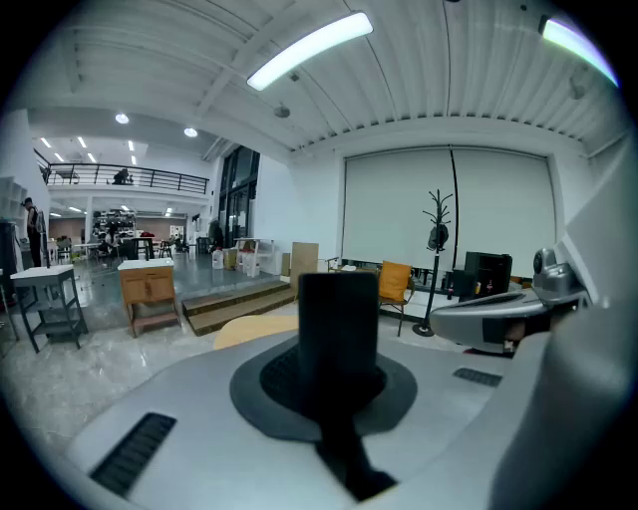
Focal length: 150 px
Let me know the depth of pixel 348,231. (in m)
2.54 m
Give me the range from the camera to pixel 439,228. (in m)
1.48 m
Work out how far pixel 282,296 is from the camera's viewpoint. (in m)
2.45 m
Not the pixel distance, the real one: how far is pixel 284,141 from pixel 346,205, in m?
1.73 m
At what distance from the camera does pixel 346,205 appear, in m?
2.54 m
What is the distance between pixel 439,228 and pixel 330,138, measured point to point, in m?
2.26 m
